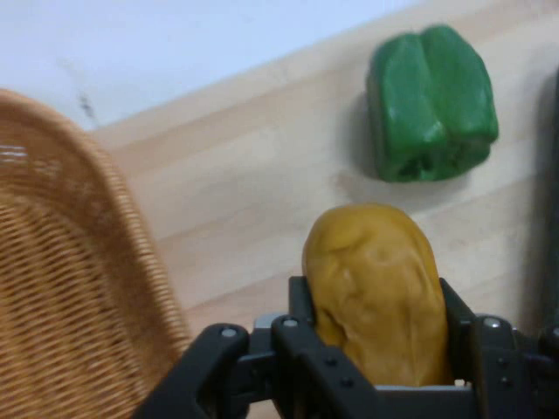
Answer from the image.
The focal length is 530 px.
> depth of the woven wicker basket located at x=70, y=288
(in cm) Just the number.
32.7
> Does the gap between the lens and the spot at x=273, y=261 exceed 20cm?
Yep.
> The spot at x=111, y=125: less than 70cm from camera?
Yep.
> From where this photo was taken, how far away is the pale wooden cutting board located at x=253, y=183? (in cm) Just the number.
34.5
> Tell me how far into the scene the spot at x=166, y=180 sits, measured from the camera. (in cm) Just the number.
35.0
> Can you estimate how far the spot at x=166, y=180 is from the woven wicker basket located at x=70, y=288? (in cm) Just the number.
8.9
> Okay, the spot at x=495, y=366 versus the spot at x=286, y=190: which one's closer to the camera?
spot at x=495, y=366
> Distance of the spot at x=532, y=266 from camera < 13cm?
Nope.
